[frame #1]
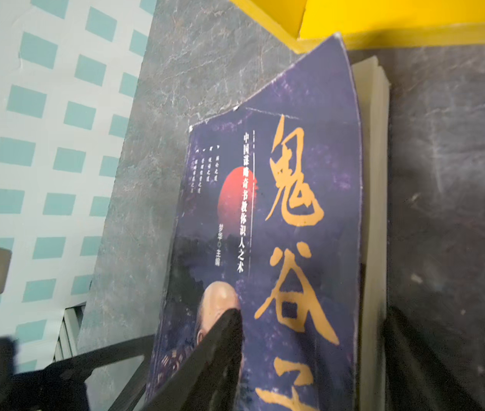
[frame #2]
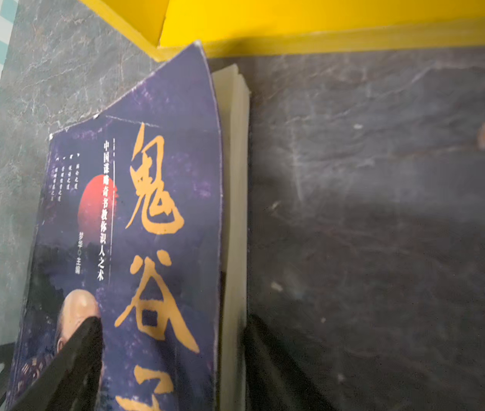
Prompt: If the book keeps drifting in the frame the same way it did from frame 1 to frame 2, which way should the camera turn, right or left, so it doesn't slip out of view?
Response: left

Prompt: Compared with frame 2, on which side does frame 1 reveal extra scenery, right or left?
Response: left

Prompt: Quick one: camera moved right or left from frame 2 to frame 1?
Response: left

